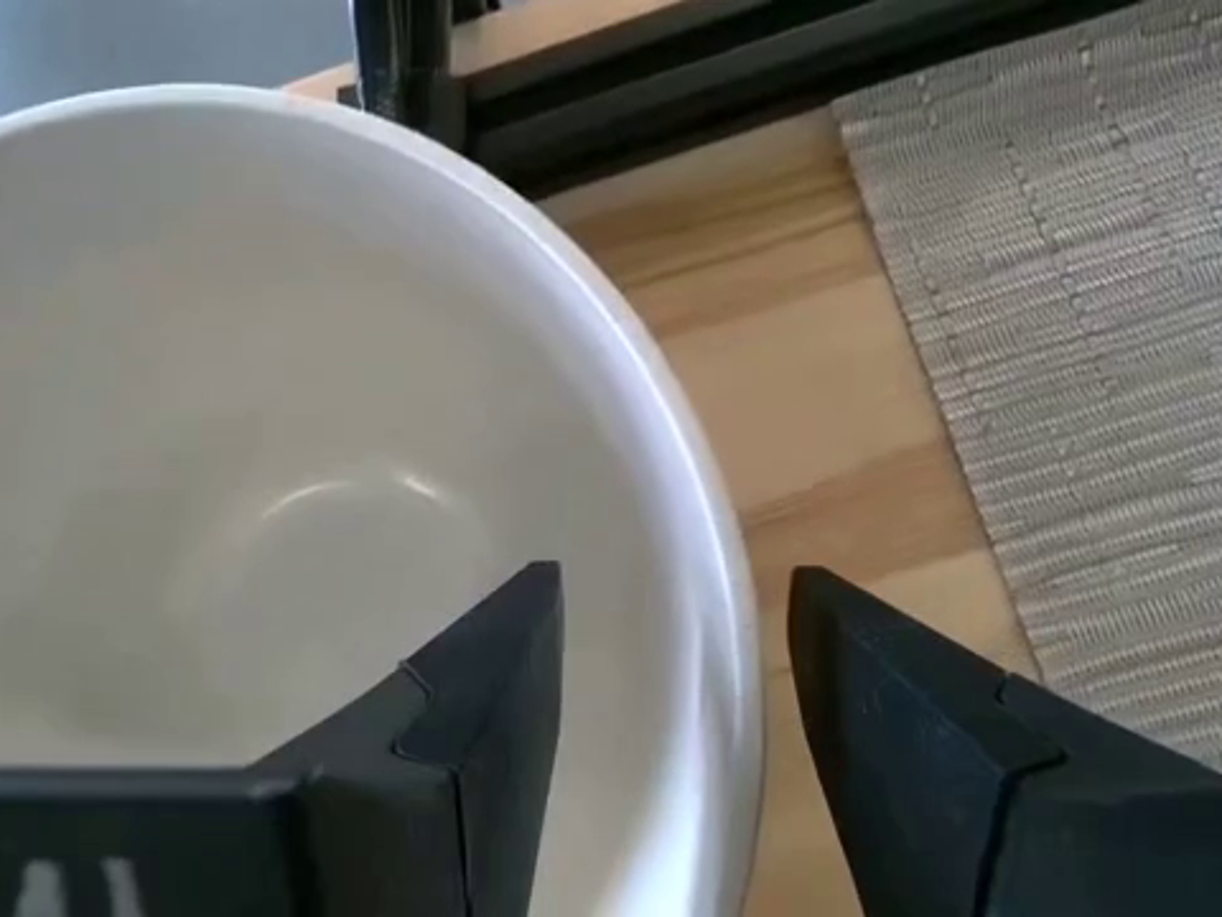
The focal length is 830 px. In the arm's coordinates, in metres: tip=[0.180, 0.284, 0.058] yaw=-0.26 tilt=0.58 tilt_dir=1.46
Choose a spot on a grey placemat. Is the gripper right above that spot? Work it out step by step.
Grey placemat: at (1144, 177)
Going straight down, the gripper lands at: (690, 611)
Error right in the image ~ 0.094 m
Error up in the image ~ 0.089 m
Image right, in the arm's axes = (cos(yaw), sin(yaw)) = (cos(-0.26), sin(-0.26)) = (0.966, -0.257)
Image up, in the arm's axes = (-sin(yaw), cos(yaw)) = (0.257, 0.966)
Move = error right * image right + error up * image up = 0.094 * (0.966, -0.257) + 0.089 * (0.257, 0.966) = (0.114, 0.062) m
Target = tip + move = (0.180, 0.284) + (0.114, 0.062) = (0.294, 0.346) m
Distance to move = sqrt(0.114**2 + 0.062**2) = 0.130 m
Lined up (within 0.02 m)? 0.130 >= 0.02, so no
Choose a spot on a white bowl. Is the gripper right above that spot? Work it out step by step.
White bowl: at (232, 383)
Going straight down, the gripper lands at: (690, 611)
Error right in the image ~ -0.079 m
Error up in the image ~ 0.040 m
Image right, in the arm's axes = (cos(yaw), sin(yaw)) = (cos(-0.26), sin(-0.26)) = (0.966, -0.257)
Image up, in the arm's axes = (-sin(yaw), cos(yaw)) = (0.257, 0.966)
Move = error right * image right + error up * image up = -0.079 * (0.966, -0.257) + 0.040 * (0.257, 0.966) = (-0.066, 0.059) m
Target = tip + move = (0.180, 0.284) + (-0.066, 0.059) = (0.114, 0.343) m
Distance to move = sqrt((-0.066)**2 + 0.059**2) = 0.089 m
Lined up (within 0.02 m)? 0.089 >= 0.02, so no
